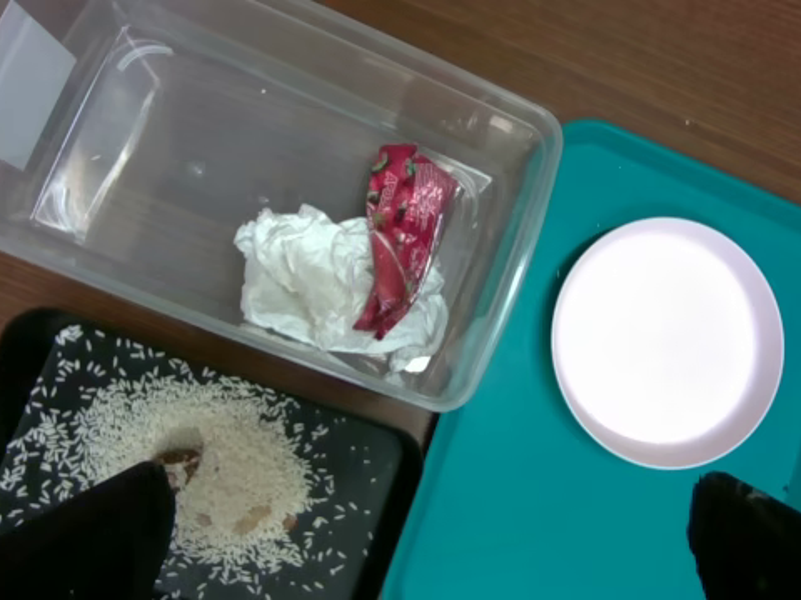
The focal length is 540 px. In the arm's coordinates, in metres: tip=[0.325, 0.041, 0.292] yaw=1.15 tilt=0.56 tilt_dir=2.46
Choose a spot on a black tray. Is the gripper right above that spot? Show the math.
Black tray: pixel (22, 365)
Where the gripper would land: (369, 390)
Error right in the image: about -0.225 m
Error up in the image: about 0.010 m
Image right, in the arm's axes = (cos(yaw), sin(yaw)) = (cos(1.15), sin(1.15)) = (0.408, 0.913)
Image up, in the arm's axes = (-sin(yaw), cos(yaw)) = (-0.913, 0.408)
Move = error right * image right + error up * image up = -0.225 * (0.408, 0.913) + 0.010 * (-0.913, 0.408) = (-0.101, -0.201) m
Goal = tip + move = (0.325, 0.041) + (-0.101, -0.201) = (0.224, -0.160) m
Distance to move = sqrt((-0.101)^2 + (-0.201)^2) = 0.225 m
Lined up (within 0.02 m)? 0.225 >= 0.02, so no
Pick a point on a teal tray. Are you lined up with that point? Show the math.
Teal tray: pixel (544, 522)
Where the gripper would land: (369, 390)
Error right in the image: about 0.133 m
Error up in the image: about -0.101 m
Image right, in the arm's axes = (cos(yaw), sin(yaw)) = (cos(1.15), sin(1.15)) = (0.408, 0.913)
Image up, in the arm's axes = (-sin(yaw), cos(yaw)) = (-0.913, 0.408)
Move = error right * image right + error up * image up = 0.133 * (0.408, 0.913) + (-0.101) * (-0.913, 0.408) = (0.146, 0.080) m
Goal = tip + move = (0.325, 0.041) + (0.146, 0.080) = (0.471, 0.121) m
Distance to move = sqrt(0.146^2 + 0.080^2) = 0.166 m
Lined up (within 0.02 m)? 0.166 >= 0.02, so no
